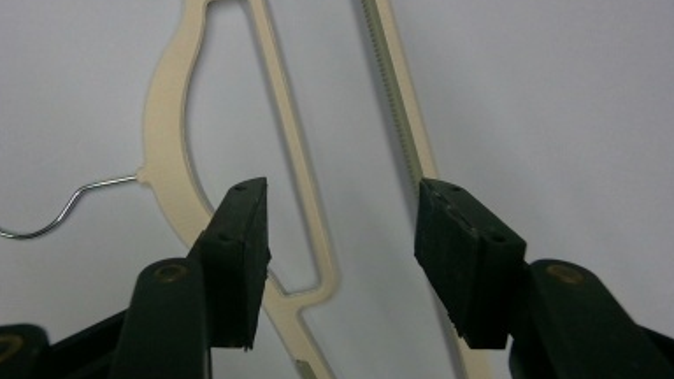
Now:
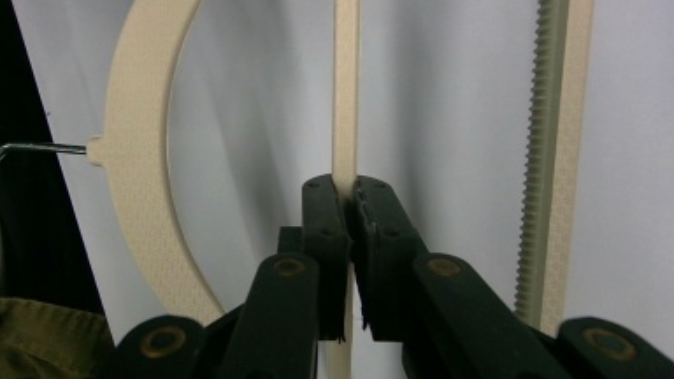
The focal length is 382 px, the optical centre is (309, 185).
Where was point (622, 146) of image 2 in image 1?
[349, 146]
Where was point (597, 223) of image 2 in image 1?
[355, 211]
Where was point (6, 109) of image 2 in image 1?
out of view
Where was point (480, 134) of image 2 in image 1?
[240, 170]
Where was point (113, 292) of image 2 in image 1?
out of view
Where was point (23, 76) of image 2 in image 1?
out of view
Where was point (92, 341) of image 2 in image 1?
out of view
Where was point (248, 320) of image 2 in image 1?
on the gripper
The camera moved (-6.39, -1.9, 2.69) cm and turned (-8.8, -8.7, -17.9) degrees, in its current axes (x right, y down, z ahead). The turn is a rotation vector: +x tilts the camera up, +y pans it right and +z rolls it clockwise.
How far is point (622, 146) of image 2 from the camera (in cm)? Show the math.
Match in image 1: (349, 146)
Lens distortion: small
With the camera's turn undone = (349, 146) rotated by (8.8, 8.7, 17.9) degrees = (430, 109)
Disparity in x = 430 - 622 = -192 px
Pixels from centre = 430 - 309 = 121 px
Depth = (focal length * move right - pixels from centre * move ahead) / disparity = (382 * (-6.39) - 121 * 2.69) / (-192) = (-2440.98 - 325.49) / (-192) = -2766.47 / (-192) = 14.4 cm
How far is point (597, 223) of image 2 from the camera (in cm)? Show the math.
Match in image 1: (355, 211)
Lens distortion: small
With the camera's turn undone = (355, 211) rotated by (8.8, 8.7, 17.9) degrees = (413, 175)
Disparity in x = 413 - 597 = -184 px
Pixels from centre = 413 - 309 = 104 px
Depth = (focal length * move right - pixels from centre * move ahead) / disparity = (382 * (-6.39) - 104 * 2.69) / (-184) = (-2440.98 - 279.76) / (-184) = -2720.74 / (-184) = 14.8 cm
